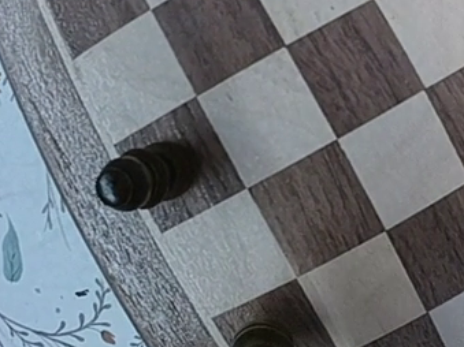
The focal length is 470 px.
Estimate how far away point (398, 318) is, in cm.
13.1
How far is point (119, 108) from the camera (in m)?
0.137
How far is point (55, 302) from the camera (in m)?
0.167
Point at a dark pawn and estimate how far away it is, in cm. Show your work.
Location: (151, 175)
Edges: (140, 149), (155, 205)
Span in the image = sqrt((155 - 140)**2 + (205 - 149)**2) = 58 px
True span ~ 1.4 cm
Distance = focal length * true span / span in the image = 470 * 1.4 / 58 = 11.3 cm
